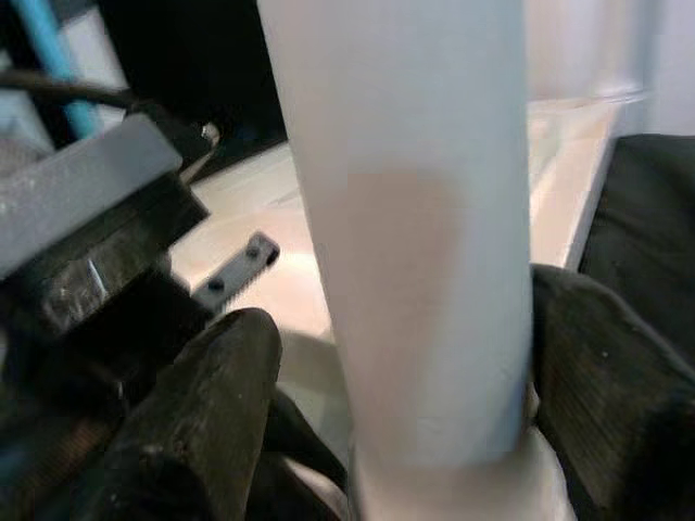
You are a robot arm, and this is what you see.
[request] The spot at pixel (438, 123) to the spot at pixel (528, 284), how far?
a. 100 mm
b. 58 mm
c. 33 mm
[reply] c.
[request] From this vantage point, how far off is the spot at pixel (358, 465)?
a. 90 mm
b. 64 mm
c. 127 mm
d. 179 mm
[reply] a.
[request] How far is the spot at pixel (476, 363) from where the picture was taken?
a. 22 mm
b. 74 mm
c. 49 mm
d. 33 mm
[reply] b.
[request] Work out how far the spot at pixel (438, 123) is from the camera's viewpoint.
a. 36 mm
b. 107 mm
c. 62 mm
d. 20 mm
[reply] c.
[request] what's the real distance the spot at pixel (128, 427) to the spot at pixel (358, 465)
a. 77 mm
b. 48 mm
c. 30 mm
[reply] b.
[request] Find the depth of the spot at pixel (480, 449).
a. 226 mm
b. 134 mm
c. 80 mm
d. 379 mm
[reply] c.
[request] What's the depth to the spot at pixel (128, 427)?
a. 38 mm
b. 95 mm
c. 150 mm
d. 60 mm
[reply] d.
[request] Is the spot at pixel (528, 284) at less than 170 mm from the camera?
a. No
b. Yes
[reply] b.
